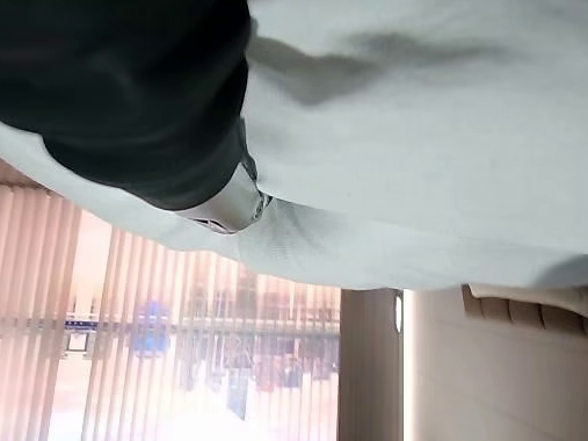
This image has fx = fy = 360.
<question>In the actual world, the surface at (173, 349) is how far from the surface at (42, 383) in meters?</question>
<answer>The segment joining the surface at (173, 349) and the surface at (42, 383) has a length of 0.6 metres.</answer>
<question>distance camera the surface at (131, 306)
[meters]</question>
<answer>In this image, the depth of the surface at (131, 306) is roughly 1.7 metres.</answer>
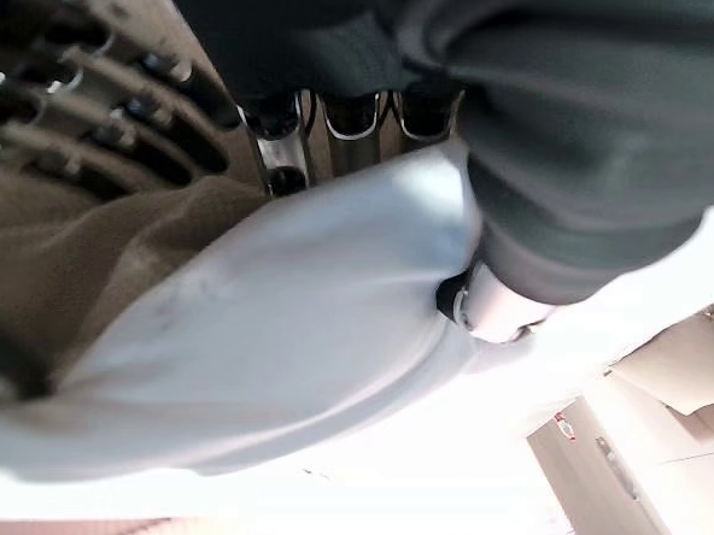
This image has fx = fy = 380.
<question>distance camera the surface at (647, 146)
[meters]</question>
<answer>In this image, the depth of the surface at (647, 146) is roughly 0.1 metres.</answer>
